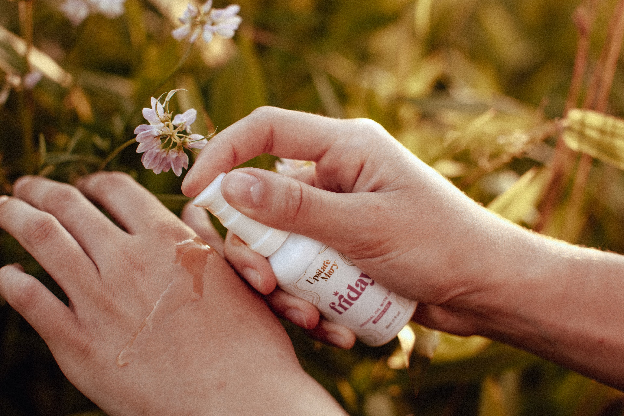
<question>Guess how far the bottle cap is from the lens. Reply in plain English.</question>
<answer>Maybe 21.6 cm.</answer>
<question>The white pump bottle seen at (318, 274) is less than 50 cm from camera, true?</question>
<answer>yep</answer>
<question>Let me check the distance from the white pump bottle seen at (318, 274) to the bottle cap seen at (239, 221). Reply in plain English.</question>
<answer>That's roughly 3.9 cm.</answer>
<question>44 cm — is the point at (368, 209) closer than that to the camera?</question>
<answer>yep</answer>
